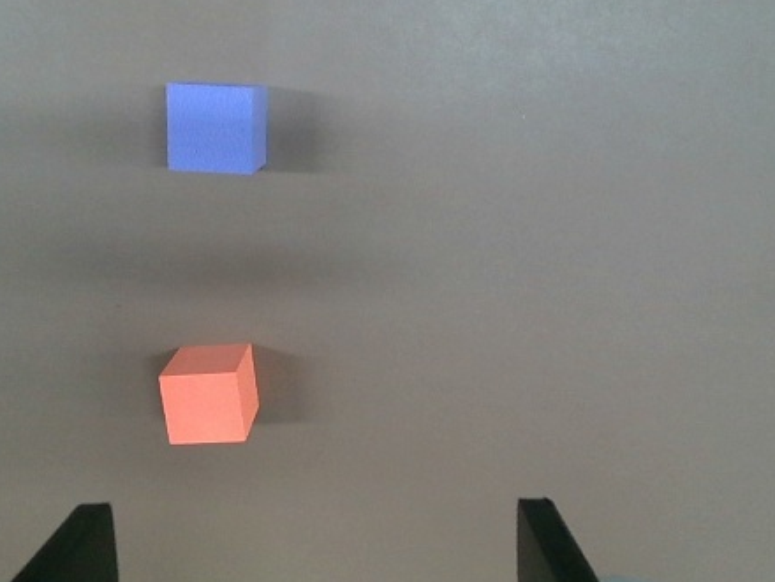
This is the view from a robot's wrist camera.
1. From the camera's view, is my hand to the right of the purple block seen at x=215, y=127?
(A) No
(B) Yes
(B)
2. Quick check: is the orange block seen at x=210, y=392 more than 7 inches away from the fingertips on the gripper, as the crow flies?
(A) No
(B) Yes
(B)
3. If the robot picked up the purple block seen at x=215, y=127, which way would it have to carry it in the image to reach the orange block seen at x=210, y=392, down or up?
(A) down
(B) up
(A)
